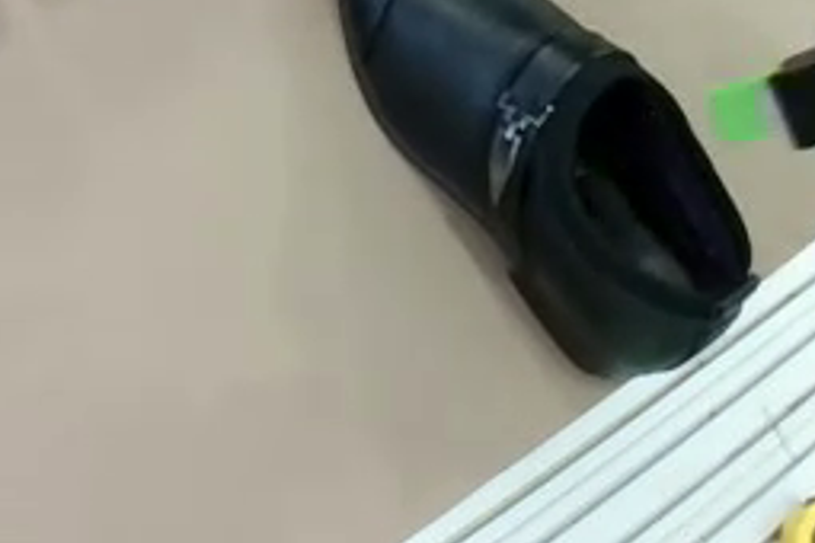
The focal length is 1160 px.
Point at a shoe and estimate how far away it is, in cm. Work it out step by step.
Pixel: (512, 107)
Edge pixels: (435, 184), (606, 44)
Span in the image = √((606 - 435)² + (184 - 44)²) = 221 px
Actual span ≈ 9.8 cm
Distance = focal length · actual span / span in the image = 1160 · 9.8 / 221 = 51.4 cm
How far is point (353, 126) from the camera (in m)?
0.530
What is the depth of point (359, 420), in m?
0.500
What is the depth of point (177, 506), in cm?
47.1
